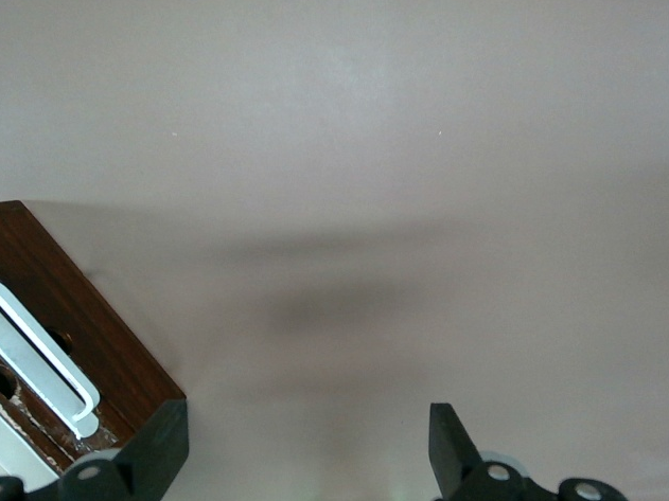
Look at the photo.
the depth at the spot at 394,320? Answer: 584 millimetres
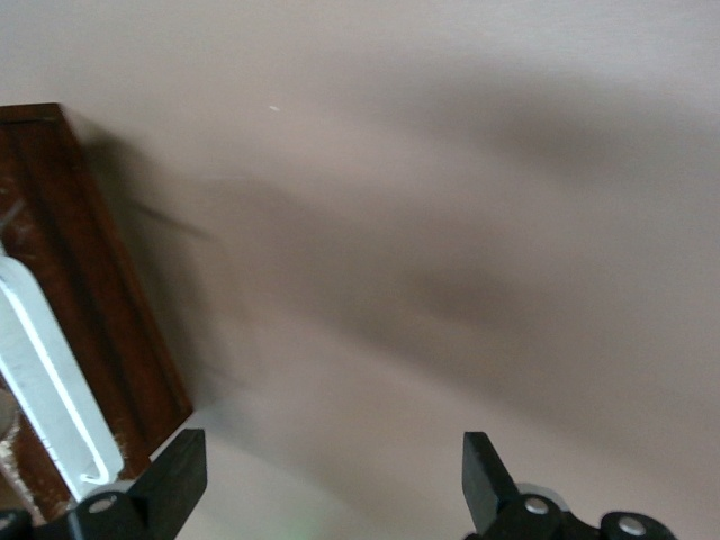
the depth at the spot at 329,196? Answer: 332 millimetres
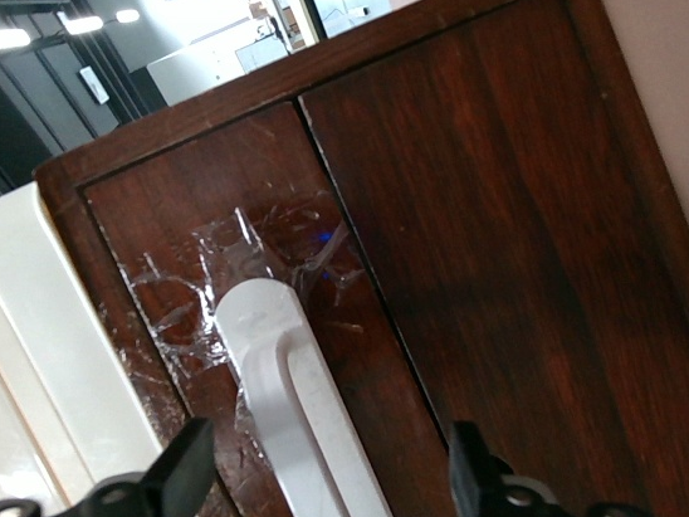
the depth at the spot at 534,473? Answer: 187 millimetres
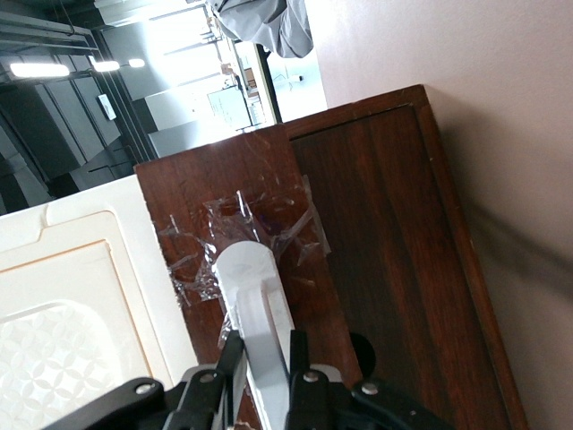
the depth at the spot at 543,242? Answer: 195 millimetres
